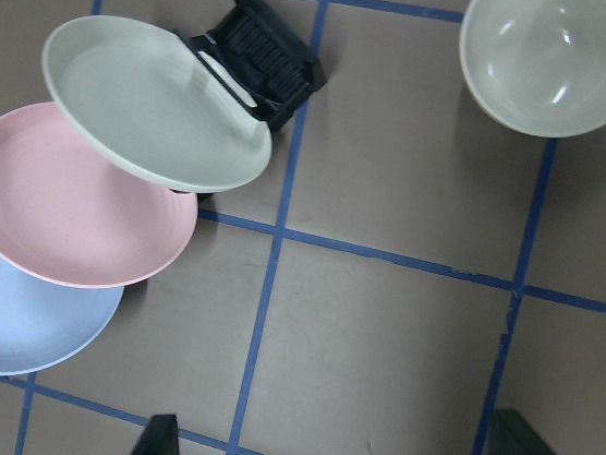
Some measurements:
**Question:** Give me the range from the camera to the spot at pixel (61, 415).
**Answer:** Somewhere near 56.0 cm.

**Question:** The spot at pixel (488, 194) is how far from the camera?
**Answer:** That's 49.6 cm.

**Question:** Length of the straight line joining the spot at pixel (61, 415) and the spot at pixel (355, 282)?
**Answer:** About 36.6 cm, straight-line.

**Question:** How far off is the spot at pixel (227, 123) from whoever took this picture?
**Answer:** Depth: 49.6 cm.

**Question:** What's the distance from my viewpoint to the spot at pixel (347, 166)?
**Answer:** It's roughly 51.2 cm from the lens.

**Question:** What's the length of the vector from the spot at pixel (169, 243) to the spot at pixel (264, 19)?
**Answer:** Looks like 22.3 cm.

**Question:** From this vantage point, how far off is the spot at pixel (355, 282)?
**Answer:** Depth: 51.4 cm.

